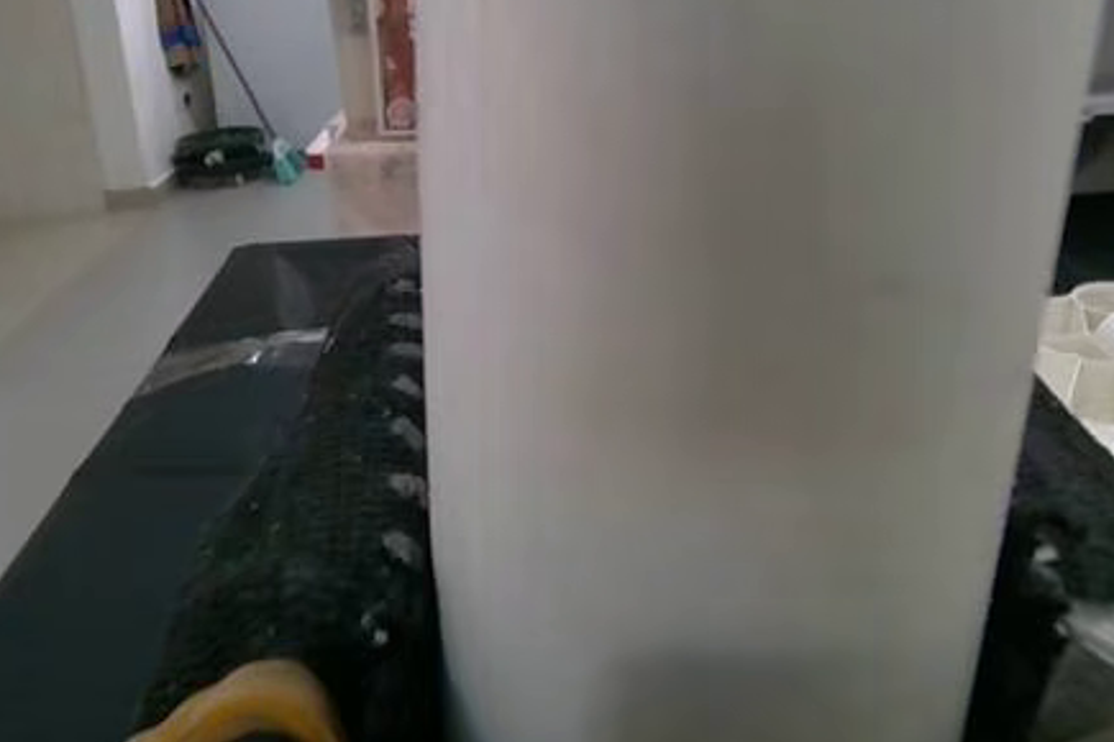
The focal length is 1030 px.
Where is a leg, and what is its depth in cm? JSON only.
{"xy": [754, 126], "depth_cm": 5.5}
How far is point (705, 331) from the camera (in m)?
0.057
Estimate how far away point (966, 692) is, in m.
0.061
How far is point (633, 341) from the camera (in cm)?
5.7
